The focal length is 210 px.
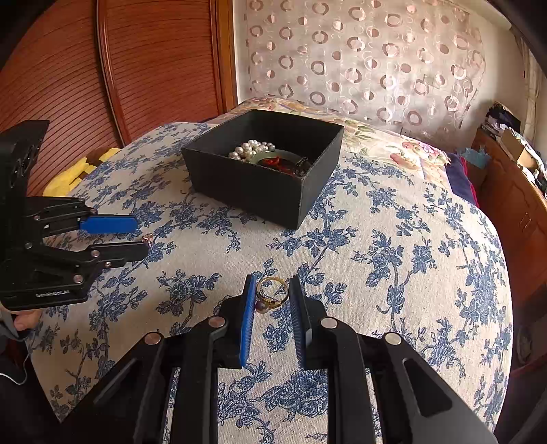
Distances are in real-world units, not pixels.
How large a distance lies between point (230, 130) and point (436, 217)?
0.882 feet

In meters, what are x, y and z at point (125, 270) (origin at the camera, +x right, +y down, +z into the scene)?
(-0.135, 0.037, 0.157)

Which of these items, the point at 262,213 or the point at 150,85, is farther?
the point at 150,85

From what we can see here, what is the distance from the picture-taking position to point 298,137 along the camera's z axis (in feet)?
0.79

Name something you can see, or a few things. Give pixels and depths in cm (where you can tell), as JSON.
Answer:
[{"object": "floral bedspread", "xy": [393, 246], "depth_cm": 17.1}, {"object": "pearl strand", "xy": [251, 150]}, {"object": "black box", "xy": [259, 177], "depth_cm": 15.8}, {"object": "gold ring", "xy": [272, 292]}]

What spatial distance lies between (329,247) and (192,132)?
332 mm

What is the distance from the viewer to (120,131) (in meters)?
0.66

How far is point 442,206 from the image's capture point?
208mm

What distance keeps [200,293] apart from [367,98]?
204.6 cm

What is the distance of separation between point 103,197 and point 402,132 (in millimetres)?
2154

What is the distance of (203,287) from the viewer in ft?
0.49

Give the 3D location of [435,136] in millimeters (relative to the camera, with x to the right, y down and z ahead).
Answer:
(1511, -873, 1360)

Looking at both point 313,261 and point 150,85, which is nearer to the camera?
point 313,261

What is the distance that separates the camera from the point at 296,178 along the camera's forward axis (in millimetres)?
142

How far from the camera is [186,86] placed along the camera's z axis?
87.8cm

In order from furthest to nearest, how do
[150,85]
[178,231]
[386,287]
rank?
[150,85], [178,231], [386,287]

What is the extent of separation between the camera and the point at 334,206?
205mm

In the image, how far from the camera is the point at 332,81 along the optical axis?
1.51m
